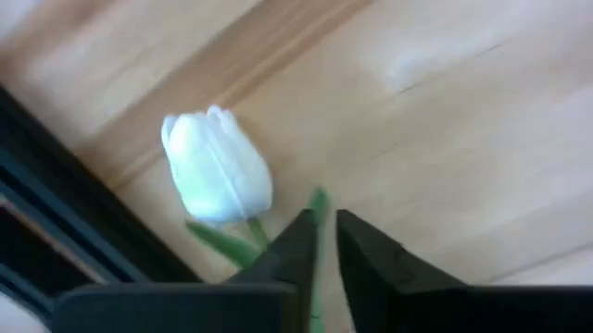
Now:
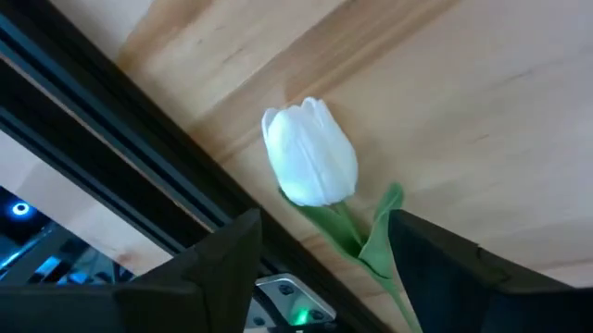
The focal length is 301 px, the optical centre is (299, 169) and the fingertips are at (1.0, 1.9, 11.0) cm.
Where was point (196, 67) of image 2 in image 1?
[88, 75]
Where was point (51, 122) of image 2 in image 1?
out of view
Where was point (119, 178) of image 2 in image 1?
out of view
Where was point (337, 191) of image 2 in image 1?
[255, 200]
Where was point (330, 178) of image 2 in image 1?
[245, 184]
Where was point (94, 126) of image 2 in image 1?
out of view
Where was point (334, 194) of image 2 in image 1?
[251, 203]
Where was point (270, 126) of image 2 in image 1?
[172, 130]
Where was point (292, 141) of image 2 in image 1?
[198, 142]
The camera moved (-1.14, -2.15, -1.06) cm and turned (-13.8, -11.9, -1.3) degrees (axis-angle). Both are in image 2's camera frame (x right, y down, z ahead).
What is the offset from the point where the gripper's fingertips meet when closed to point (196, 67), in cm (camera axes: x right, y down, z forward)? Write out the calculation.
Same point in image 1: (88, 75)
Lens distortion: small
With the camera's turn undone = (88, 75) rotated by (13.8, 11.9, 1.3) degrees = (157, 0)
Disparity in y = 0 - 67 = -67 px
Pixels from centre = 0 - 169 = -169 px
Depth = (focal length * move down - pixels from centre * move ahead) / disparity = (301 * (-2.15) - (-169) * (-1.06)) / (-67) = (-647.15 - 179.14) / (-67) = -826.29 / (-67) = 12.3 cm
Right of the camera = (x - centre x) * depth / focal length = (196 - 299) * 12.3 / 301 = -4.2 cm
Down from the camera = (y - centre y) * depth / focal length = (67 - 169) * 12.3 / 301 = -4.2 cm
Offset = (right, down, depth) - fingertips = (-4.2, -4.2, 12.3) - (1.0, 1.9, 11.0) = (-5.2, -6.1, 1.3) cm
Between the fingers? no
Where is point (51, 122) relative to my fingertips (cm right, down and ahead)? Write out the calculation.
Same point in image 1: out of view, so can't triangulate
Depth ~ 14.3 cm
Right of the camera = (x - centre x) * depth / focal length = (51 - 299) * 14.3 / 301 = -11.8 cm
Down from the camera = (y - centre y) * depth / focal length = (122 - 169) * 14.3 / 301 = -2.2 cm
Offset = (right, down, depth) - fingertips = (-11.8, -2.2, 14.3) - (1.0, 1.9, 11.0) = (-12.8, -4.1, 3.3) cm
Between the fingers? no
